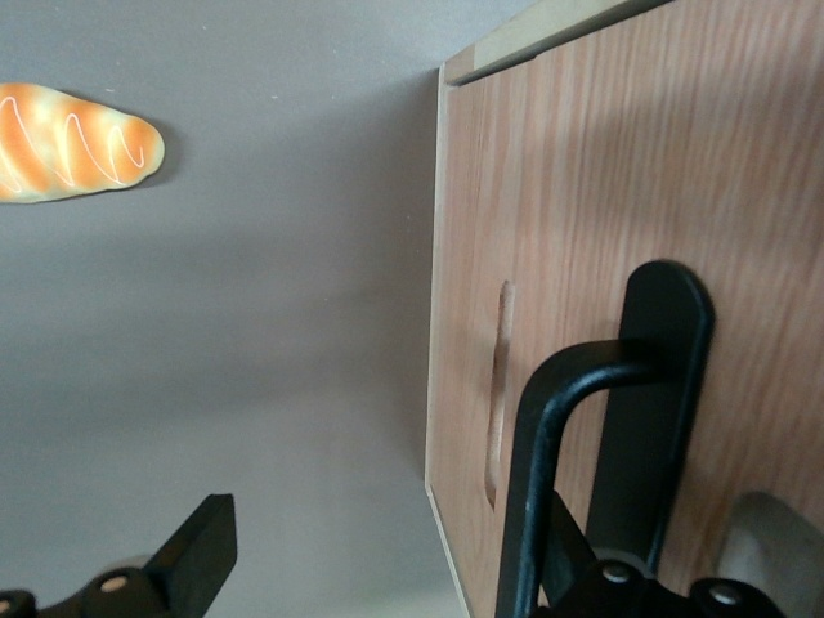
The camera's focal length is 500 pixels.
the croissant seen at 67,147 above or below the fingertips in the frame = above
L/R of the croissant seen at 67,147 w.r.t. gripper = left
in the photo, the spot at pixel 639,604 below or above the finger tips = below
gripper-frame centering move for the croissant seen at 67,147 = 183 millimetres left, then 126 millimetres up
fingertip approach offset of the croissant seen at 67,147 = 140 millimetres
